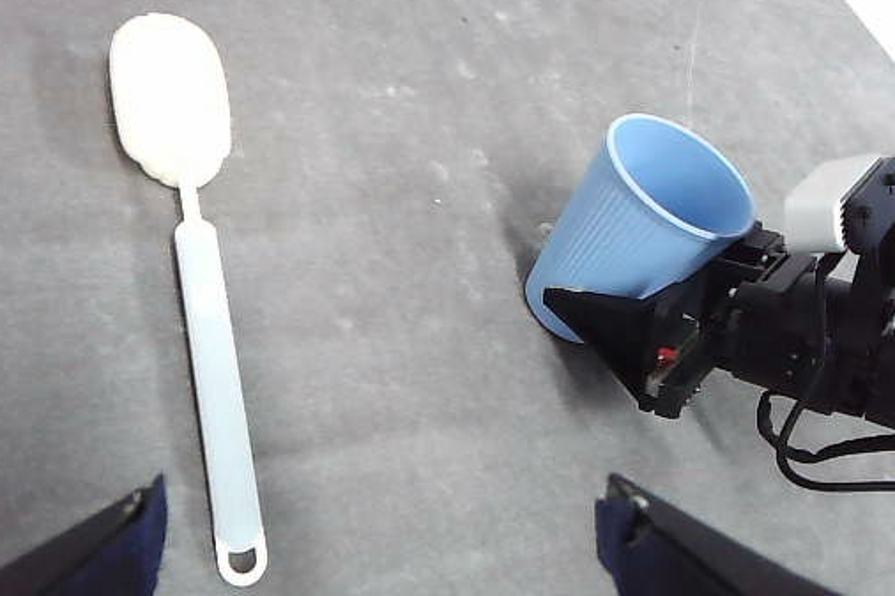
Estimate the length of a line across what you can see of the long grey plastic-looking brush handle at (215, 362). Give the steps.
True size ≈ 16.7 cm
Endpoints: (196, 216), (245, 584)
Size in pixels = √((245 - 196)² + (584 - 216)²) = 371 px
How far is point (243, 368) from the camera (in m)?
0.365
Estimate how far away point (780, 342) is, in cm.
34.6
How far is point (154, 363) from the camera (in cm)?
34.9
